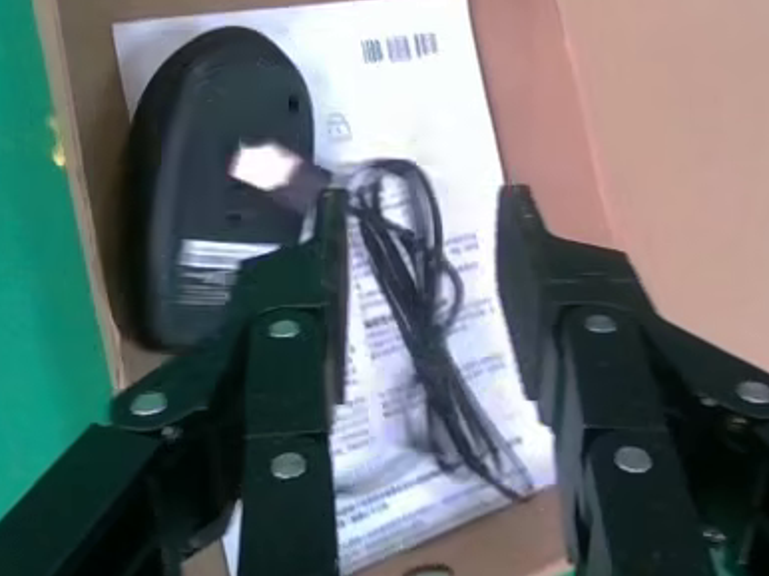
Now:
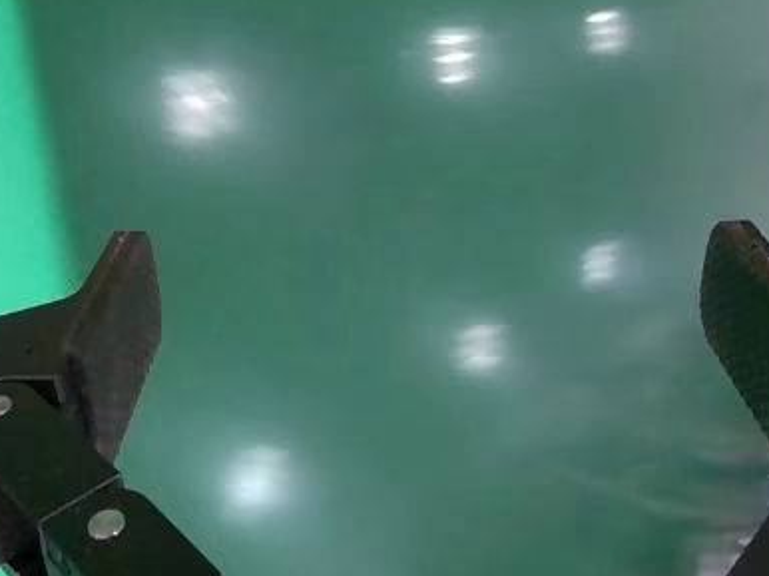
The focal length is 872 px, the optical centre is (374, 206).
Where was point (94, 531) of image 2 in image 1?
on the gripper
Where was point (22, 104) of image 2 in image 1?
out of view
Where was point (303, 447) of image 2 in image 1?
out of view
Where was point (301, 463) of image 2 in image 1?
out of view
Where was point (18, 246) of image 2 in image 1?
out of view
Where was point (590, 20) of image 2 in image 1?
out of view
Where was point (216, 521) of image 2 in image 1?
out of view
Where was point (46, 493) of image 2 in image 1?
on the gripper
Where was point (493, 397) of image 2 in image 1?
out of view
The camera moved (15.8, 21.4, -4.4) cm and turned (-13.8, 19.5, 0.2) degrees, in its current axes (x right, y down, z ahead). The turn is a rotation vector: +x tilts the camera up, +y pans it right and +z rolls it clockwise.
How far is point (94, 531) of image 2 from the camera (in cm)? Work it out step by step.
Match in image 1: it moves with the camera, so can't triangulate
Estimated depth: about 8.2 cm
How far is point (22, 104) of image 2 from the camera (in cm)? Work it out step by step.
Match in image 1: out of view, so can't triangulate
Estimated depth: about 43.7 cm
